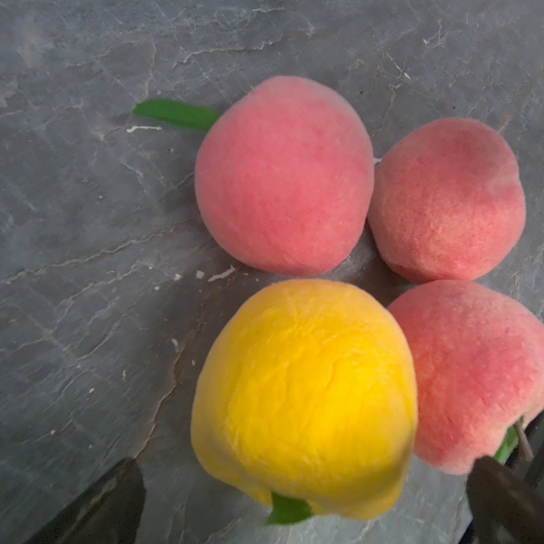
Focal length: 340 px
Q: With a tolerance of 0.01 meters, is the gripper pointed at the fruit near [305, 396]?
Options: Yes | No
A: No
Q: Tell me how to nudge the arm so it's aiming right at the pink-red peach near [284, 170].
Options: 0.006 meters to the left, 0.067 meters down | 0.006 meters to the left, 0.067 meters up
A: 0.006 meters to the left, 0.067 meters up
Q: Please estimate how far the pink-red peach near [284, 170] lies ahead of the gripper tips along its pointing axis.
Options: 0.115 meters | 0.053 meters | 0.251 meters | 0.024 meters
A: 0.053 meters
